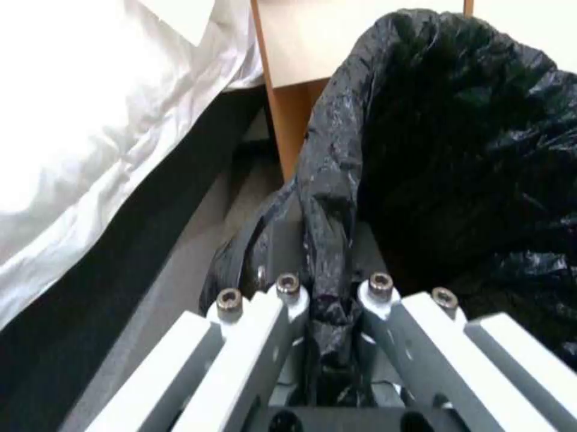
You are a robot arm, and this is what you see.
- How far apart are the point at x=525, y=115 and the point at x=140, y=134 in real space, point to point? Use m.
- ~0.369 m
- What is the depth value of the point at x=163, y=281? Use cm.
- ~45.8 cm
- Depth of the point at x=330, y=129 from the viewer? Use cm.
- ~11.6 cm
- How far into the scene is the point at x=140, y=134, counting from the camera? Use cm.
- ~35.4 cm
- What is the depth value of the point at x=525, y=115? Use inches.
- ~6.6 in
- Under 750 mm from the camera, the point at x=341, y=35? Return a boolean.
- true
